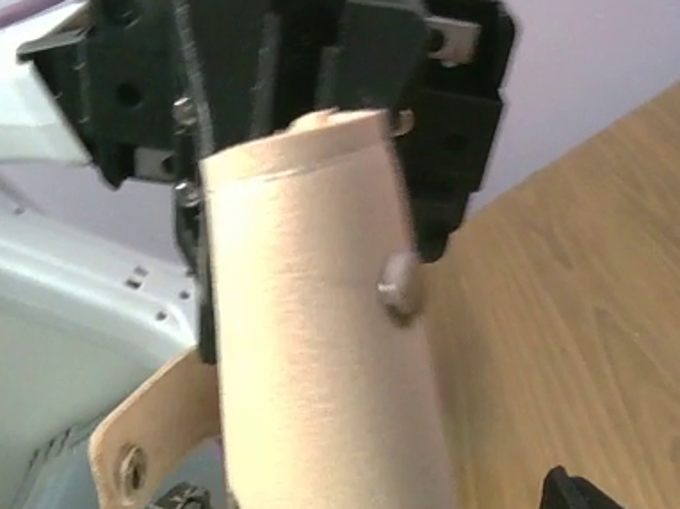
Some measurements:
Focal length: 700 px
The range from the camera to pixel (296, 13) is 14.6 cm.
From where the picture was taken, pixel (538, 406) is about 42.5 cm away.
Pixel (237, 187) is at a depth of 8.4 cm.
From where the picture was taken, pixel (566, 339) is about 45.1 cm away.
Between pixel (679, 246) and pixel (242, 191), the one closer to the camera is pixel (242, 191).
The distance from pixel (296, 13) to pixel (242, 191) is 7.5 cm.
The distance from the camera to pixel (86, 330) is 40.8 cm.
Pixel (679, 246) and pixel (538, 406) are 14.3 cm apart.
